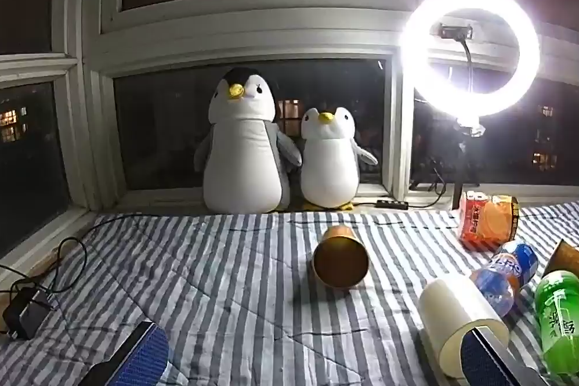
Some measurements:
Input: If a fog effect that thickens with distance were added to this image, which of the brown paper cup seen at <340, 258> or the green bottle seen at <569, 344> would stay more clearly visible?
Output: the green bottle
Input: A box must be placed so both the green bottle seen at <569, 344> and the brown paper cup are to its left in the image. Which one should it sit just beside, the green bottle seen at <569, 344> or the brown paper cup?
Output: the green bottle
Input: Which side of the green bottle seen at <569, 344> do I nudge, left or right, so it ends up closer to the middle of the image?
Output: right
Input: In pixel coordinates with the origin at the top-left and y increasing downward, which has the smaller y value: the green bottle seen at <569, 344> or the brown paper cup?
Output: the brown paper cup
Input: Using a heat-style depth colormap where near is light and far is dark, would the green bottle seen at <569, 344> or the brown paper cup be the darker patch? Answer the green bottle seen at <569, 344> or the brown paper cup.
Output: the brown paper cup
